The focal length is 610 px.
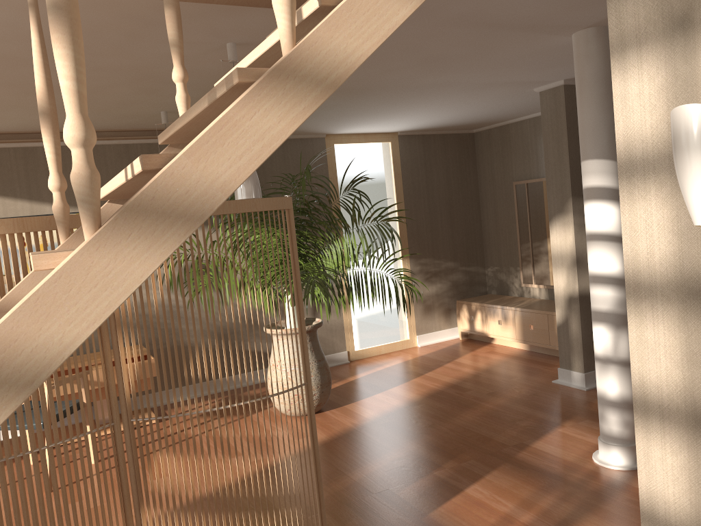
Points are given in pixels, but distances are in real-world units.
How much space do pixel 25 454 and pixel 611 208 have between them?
2939 millimetres

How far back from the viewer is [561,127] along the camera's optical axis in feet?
15.4

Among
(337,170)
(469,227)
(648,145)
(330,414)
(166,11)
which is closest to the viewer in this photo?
(648,145)

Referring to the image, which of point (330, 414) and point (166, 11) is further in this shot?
point (330, 414)

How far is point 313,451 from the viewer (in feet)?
8.37

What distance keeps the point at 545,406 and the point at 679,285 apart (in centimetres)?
313

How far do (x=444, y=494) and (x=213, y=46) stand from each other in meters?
2.66

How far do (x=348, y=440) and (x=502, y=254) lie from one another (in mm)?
3594

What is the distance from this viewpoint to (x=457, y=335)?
7121 mm

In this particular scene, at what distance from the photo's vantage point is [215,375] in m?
5.79

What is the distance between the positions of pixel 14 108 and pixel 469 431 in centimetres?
376

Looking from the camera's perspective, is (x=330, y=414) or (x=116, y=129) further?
(x=116, y=129)

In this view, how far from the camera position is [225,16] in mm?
2707

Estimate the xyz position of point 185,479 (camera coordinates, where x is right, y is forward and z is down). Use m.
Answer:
(-0.62, 2.29, 0.81)

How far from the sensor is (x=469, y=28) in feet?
9.85

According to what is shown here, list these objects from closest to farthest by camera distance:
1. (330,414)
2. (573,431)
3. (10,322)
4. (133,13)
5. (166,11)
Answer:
(10,322) < (166,11) < (133,13) < (573,431) < (330,414)

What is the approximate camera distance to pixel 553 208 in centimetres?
487

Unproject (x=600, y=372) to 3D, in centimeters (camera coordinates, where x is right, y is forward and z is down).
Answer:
(140, 341, 61)

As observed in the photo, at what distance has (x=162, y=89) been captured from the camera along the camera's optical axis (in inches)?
156

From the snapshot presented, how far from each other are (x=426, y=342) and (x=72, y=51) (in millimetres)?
6154

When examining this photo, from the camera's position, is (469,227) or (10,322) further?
(469,227)

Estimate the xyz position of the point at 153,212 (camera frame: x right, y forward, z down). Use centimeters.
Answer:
(-36, 111, -9)

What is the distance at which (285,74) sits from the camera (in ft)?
4.02
